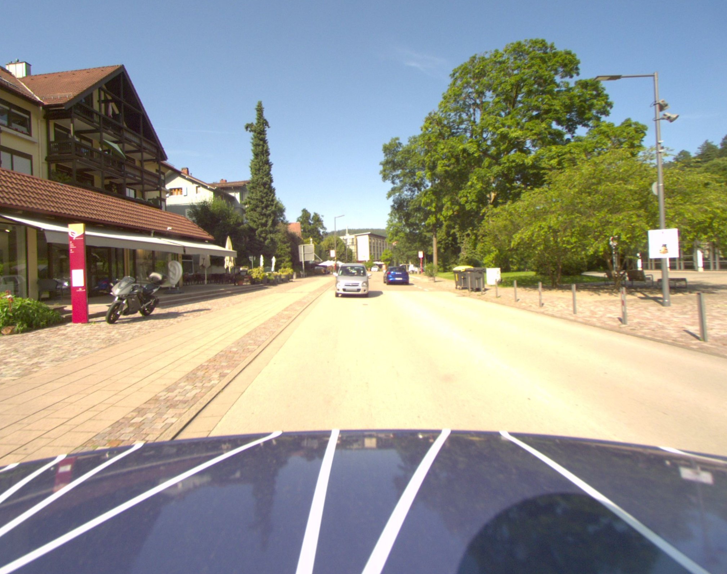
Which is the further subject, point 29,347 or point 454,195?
point 454,195

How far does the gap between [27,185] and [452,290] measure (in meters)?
21.2

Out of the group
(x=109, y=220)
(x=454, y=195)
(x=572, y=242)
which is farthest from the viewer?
(x=454, y=195)

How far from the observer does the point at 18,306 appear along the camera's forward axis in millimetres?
7180

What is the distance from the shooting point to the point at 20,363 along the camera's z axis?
5198 mm

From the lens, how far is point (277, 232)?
131 feet

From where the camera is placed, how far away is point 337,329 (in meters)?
8.70

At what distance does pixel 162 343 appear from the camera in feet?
22.3

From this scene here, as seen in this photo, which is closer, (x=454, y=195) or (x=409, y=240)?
(x=454, y=195)

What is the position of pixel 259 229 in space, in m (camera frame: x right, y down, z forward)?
(-12.49, -6.85, 37.55)

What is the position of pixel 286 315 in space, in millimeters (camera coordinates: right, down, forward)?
(-2639, 924, 10831)

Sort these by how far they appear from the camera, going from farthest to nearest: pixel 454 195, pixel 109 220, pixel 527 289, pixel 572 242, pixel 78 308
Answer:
1. pixel 454 195
2. pixel 527 289
3. pixel 572 242
4. pixel 109 220
5. pixel 78 308

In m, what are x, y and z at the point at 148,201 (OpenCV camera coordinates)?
(-18.26, -7.21, 25.67)

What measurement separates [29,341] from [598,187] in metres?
18.1

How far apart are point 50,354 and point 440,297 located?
52.5 ft

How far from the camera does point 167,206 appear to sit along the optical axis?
37.8 meters

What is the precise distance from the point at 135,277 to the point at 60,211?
5.65 meters

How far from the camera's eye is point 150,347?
6.43 m

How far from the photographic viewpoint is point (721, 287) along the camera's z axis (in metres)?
16.1

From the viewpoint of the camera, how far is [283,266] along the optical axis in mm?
36295

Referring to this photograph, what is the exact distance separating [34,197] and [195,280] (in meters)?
16.3

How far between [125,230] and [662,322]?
62.2 ft

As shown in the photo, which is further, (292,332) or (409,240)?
(409,240)
